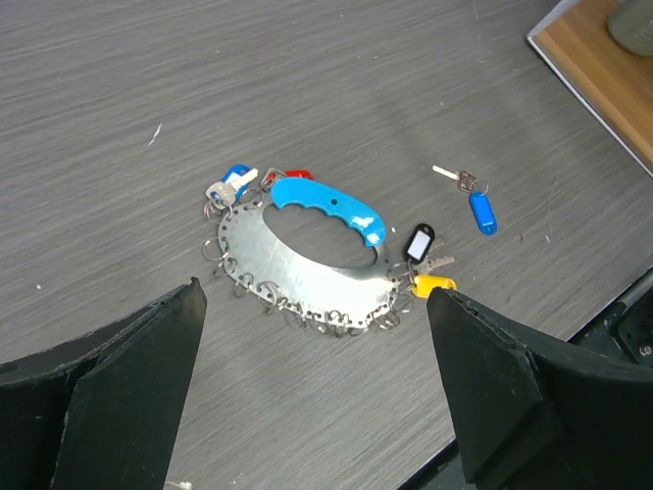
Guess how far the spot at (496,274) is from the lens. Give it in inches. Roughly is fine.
approximately 16 inches

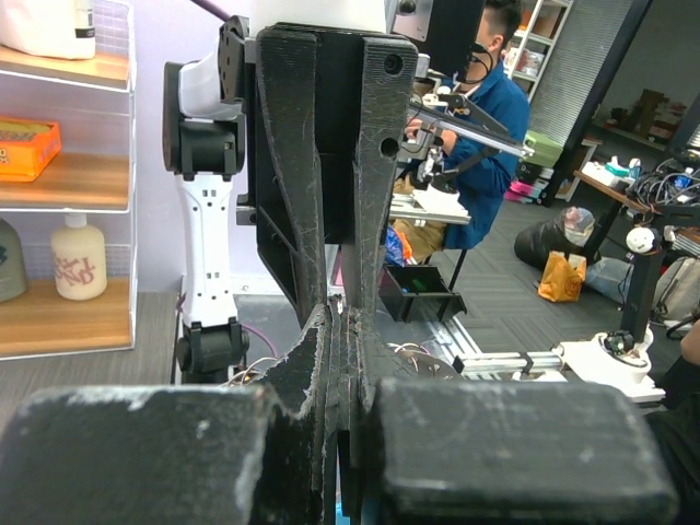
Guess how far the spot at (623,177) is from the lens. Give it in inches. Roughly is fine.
approximately 103 inches

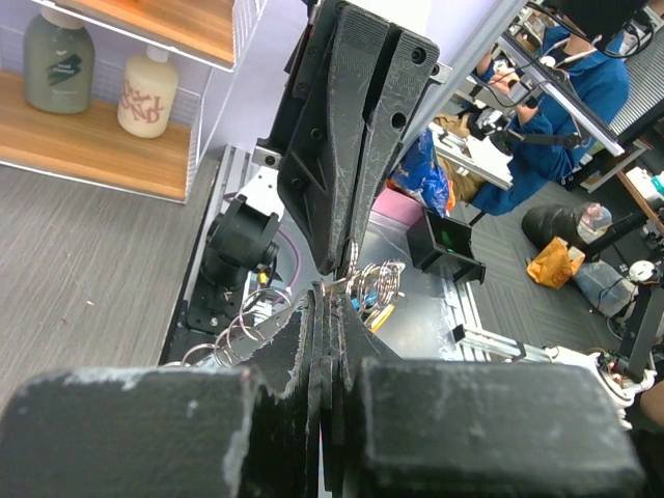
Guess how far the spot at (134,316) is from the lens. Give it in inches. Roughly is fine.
approximately 20 inches

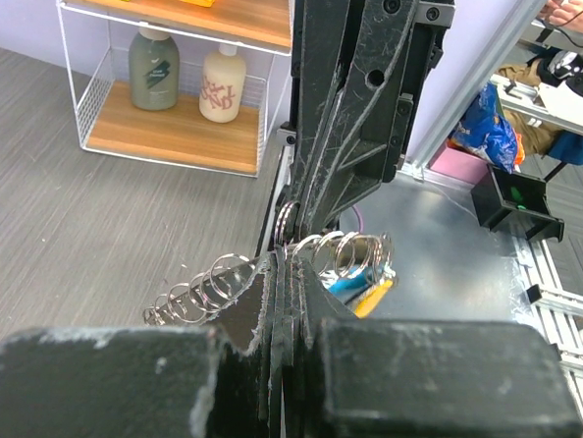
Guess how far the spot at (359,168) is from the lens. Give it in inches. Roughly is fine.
approximately 8 inches

